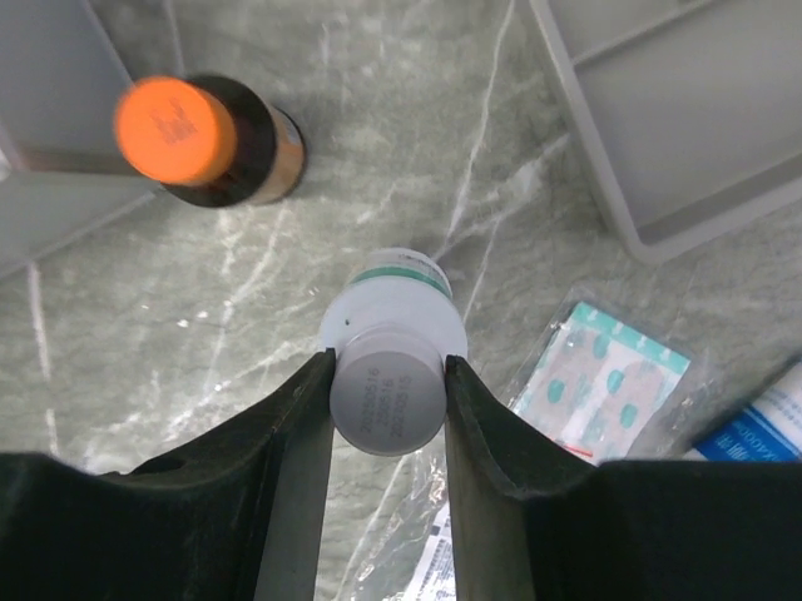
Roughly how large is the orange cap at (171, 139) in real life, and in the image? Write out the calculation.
True span ≈ 2.8 cm
Endpoints: (152, 178), (197, 87)
Apparent span = sqrt((197 - 152)^2 + (178 - 87)^2) = 102 px
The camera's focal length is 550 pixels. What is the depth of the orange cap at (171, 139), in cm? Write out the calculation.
Distance = focal length * true span / apparent span = 550 * 2.8 / 102 = 15.1 cm
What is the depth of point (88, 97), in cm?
18.9
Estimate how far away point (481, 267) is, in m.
0.258
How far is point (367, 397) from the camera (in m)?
0.130
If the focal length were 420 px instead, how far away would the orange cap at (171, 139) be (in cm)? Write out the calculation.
Distance = focal length * true span / apparent span = 420 * 2.8 / 102 = 11.5 cm
